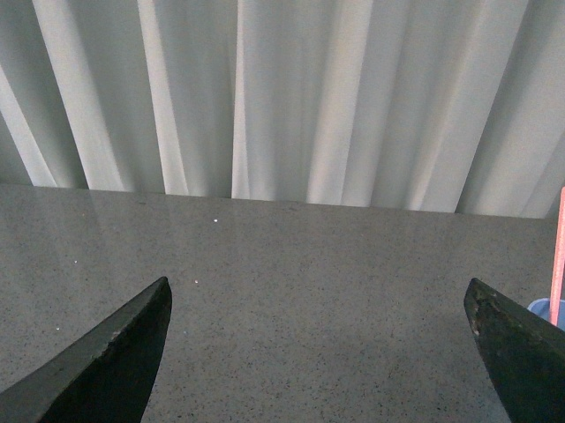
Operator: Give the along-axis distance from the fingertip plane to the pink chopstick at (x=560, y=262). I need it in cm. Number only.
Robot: 16.4
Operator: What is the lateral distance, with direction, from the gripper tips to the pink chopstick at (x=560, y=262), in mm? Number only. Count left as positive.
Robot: -232
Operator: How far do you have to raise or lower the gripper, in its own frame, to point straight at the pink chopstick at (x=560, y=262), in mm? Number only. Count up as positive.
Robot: -116
